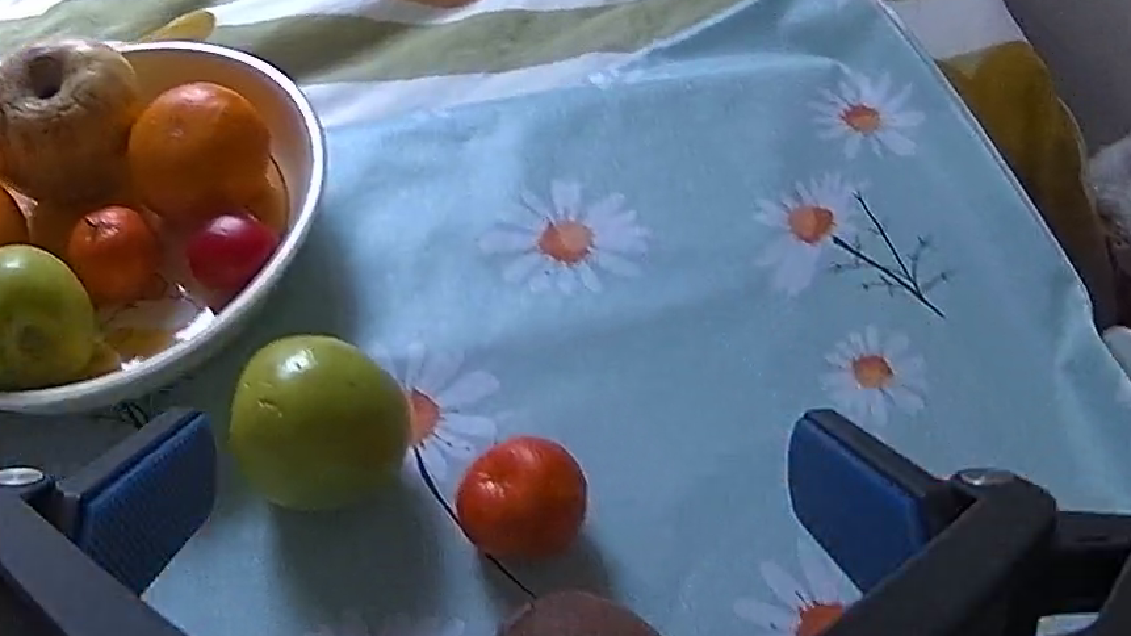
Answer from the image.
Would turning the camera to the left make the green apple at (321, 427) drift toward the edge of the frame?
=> no
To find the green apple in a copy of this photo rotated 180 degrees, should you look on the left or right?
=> right
